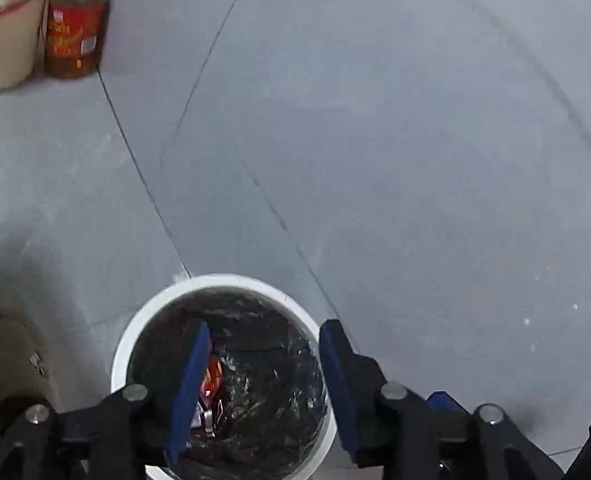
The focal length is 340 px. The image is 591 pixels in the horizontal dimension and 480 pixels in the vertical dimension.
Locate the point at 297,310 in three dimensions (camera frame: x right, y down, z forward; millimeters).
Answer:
(4, 83, 392)

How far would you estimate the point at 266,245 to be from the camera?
428mm

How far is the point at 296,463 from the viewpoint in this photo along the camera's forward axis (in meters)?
0.317

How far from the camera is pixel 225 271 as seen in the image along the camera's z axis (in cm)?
52.8

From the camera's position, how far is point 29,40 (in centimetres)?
50.1

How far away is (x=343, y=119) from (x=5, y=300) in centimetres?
58.6

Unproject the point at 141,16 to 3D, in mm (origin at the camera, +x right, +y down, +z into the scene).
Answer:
(-285, -432, 493)

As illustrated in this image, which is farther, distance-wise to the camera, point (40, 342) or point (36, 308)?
point (36, 308)

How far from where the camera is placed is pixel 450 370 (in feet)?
0.933

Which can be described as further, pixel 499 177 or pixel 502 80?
pixel 499 177

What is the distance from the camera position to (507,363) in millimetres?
237

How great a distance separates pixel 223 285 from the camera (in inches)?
14.04

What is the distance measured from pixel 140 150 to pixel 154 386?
0.673 metres

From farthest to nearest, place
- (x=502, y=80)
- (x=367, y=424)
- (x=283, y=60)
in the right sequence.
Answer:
1. (x=283, y=60)
2. (x=502, y=80)
3. (x=367, y=424)

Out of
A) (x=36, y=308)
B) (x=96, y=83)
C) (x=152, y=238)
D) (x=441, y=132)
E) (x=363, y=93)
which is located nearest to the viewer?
(x=441, y=132)

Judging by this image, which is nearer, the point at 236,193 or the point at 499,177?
the point at 499,177

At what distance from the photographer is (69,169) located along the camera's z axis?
1.912 feet

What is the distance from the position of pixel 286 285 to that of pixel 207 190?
0.633 ft

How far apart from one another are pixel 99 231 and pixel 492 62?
0.651 m

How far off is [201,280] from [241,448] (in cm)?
23.6

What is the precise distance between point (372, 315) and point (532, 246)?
0.180 metres

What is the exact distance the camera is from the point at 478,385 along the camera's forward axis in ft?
0.865

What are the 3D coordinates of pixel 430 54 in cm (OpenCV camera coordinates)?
(10.4, -13.8, 21.2)
